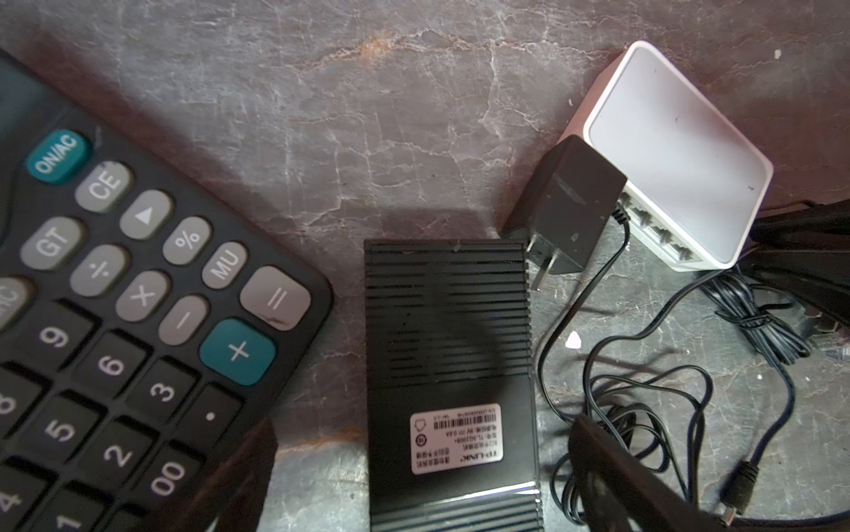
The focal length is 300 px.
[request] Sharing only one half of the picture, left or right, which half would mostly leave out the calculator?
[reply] right
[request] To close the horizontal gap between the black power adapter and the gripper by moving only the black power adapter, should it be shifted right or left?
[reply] left
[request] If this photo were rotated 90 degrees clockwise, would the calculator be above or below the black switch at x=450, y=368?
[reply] above
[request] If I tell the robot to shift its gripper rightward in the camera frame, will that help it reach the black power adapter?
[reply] yes
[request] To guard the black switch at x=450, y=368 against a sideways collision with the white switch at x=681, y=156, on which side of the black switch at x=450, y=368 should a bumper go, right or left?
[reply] right
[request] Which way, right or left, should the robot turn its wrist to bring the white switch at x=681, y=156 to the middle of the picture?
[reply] right
